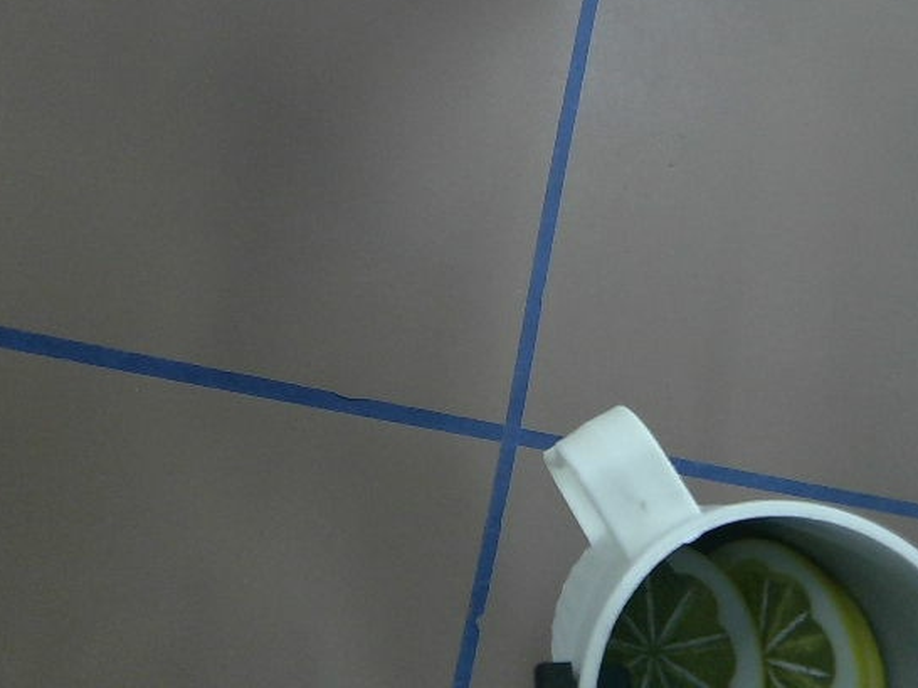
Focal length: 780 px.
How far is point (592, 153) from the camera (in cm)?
48.4
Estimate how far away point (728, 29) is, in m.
0.52
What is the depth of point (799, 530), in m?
0.23
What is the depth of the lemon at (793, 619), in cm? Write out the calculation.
Physical size: about 3.0 cm
Edge pixels: (759, 635), (850, 595)
Size in pixels = sqrt((850 - 759)^2 + (635 - 595)^2) = 99 px
Depth = focal length * physical size / size in pixels = 780 * 3.0 / 99 = 23.6 cm
